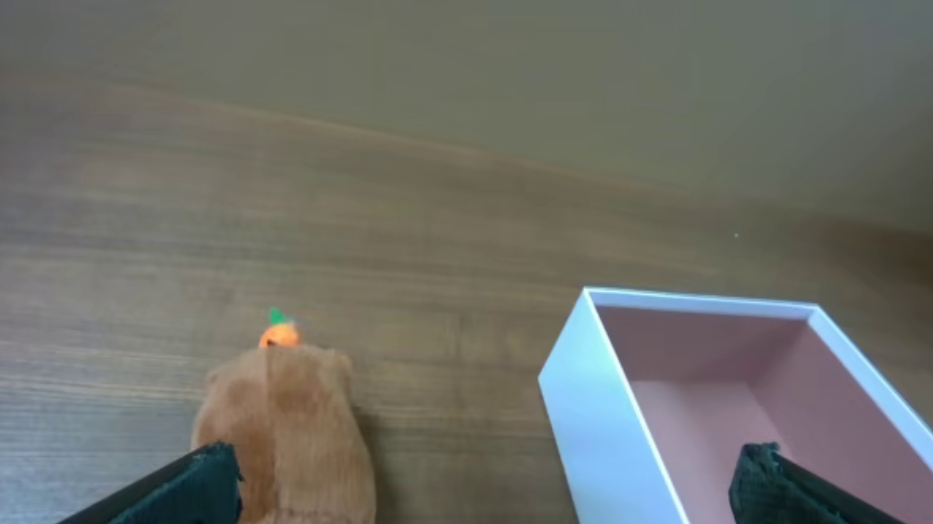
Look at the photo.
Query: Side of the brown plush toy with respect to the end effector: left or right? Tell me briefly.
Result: The brown plush toy lies to the gripper's left.
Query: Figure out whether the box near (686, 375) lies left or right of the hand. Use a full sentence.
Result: Relative to the end effector, the box falls on the right.
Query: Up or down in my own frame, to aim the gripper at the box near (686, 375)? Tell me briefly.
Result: The gripper should go down.
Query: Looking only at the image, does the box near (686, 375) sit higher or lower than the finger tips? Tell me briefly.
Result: The box near (686, 375) is higher in the image.
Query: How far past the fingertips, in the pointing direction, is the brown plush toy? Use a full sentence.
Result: In the pointing direction, the distance still to close between the jaws and the brown plush toy is 3.6 inches.
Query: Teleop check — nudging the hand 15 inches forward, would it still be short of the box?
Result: Nope.
